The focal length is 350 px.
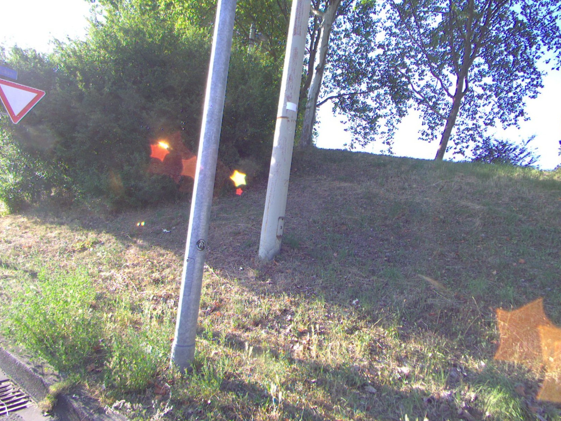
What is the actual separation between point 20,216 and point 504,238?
12.0 m

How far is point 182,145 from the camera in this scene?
9357mm

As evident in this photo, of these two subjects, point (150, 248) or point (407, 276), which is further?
point (150, 248)

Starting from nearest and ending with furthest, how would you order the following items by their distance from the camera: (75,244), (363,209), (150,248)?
(150,248), (75,244), (363,209)

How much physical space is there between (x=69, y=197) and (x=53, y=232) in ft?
9.14

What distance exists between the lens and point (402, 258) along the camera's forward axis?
5721mm

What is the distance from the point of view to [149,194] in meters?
8.74

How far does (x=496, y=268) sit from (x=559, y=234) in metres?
2.30

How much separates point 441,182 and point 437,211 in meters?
2.25

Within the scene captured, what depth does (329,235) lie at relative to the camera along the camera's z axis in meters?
6.53

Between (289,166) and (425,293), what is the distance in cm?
277

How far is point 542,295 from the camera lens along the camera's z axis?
4400mm

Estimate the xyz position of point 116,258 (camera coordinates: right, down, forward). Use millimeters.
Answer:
(-2947, 830, 6303)

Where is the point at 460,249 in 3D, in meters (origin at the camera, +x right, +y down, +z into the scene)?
(3.18, 0.66, 6.01)

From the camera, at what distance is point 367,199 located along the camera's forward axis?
8.70 meters

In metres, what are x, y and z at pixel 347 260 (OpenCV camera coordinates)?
(1.11, 0.79, 5.64)

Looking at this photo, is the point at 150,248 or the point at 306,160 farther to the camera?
the point at 306,160

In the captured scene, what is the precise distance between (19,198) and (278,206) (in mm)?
9409

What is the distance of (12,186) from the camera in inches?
371

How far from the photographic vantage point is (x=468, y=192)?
29.0 ft

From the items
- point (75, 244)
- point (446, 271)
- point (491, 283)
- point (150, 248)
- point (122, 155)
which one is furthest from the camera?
point (122, 155)

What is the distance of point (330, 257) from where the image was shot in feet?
18.7
